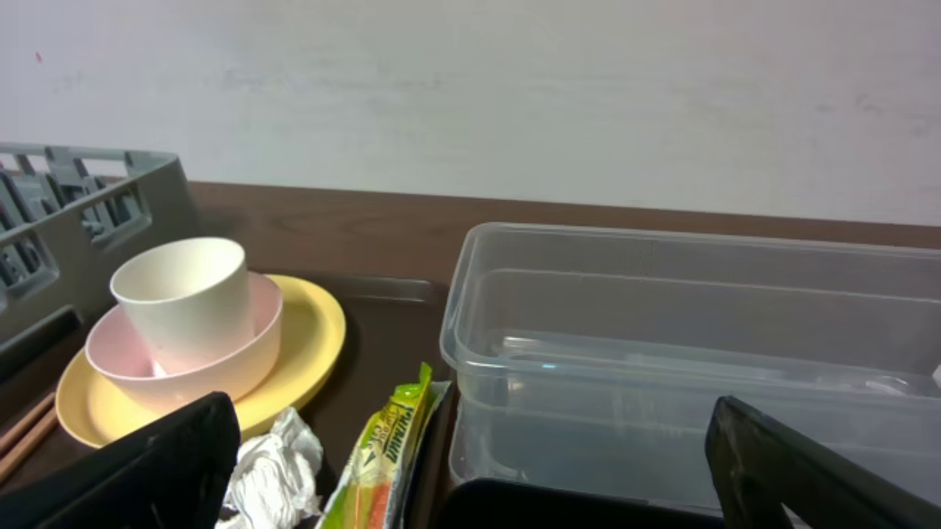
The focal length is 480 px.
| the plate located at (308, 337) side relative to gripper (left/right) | left |
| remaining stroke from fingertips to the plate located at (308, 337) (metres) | 0.236 |
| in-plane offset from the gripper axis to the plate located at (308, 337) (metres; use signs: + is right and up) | -0.123, -0.133 |
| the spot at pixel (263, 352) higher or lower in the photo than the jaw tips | higher |
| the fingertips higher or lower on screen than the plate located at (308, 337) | lower |
